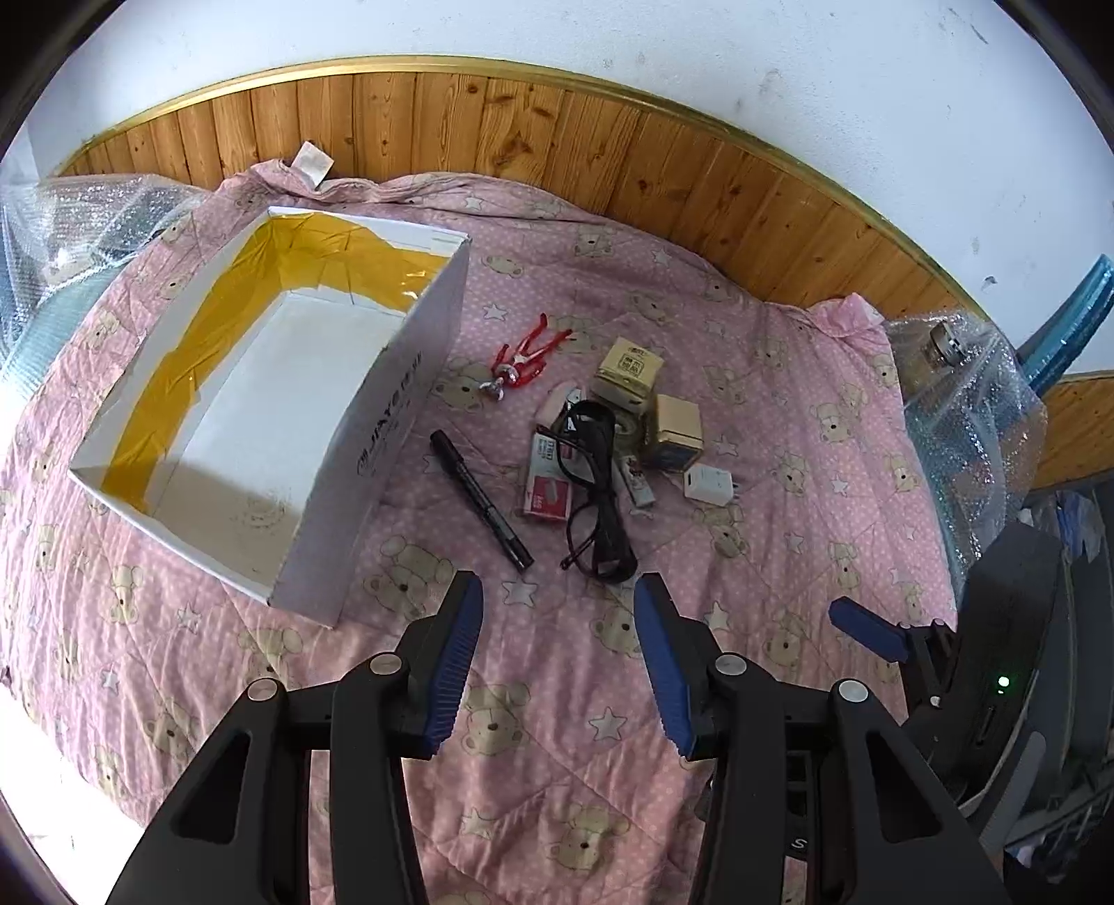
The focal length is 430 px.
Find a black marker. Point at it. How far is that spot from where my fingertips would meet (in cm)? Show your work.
Where the fingertips would meet: pixel (555, 582), depth ≈ 13.1 cm
Black marker: pixel (443, 447), depth ≈ 34.4 cm
Forward = object depth - fingertip depth = 34.4 - 13.1 = 21.3 cm
Right of the fingertips ≈ -9.3 cm
Down from the fingertips ≈ -5.4 cm
Total distance = sqrt(forward^2 + right^2 + down^2) = sqrt(21.3^2 + (-9.3)^2 + (-5.4)^2) = 23.9 cm
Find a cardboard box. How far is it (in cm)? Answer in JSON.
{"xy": [249, 435], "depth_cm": 31.3}
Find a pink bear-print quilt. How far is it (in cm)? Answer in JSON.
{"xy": [558, 793], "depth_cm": 25.0}
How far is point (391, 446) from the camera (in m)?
0.308
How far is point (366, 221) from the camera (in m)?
0.303
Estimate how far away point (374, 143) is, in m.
0.411
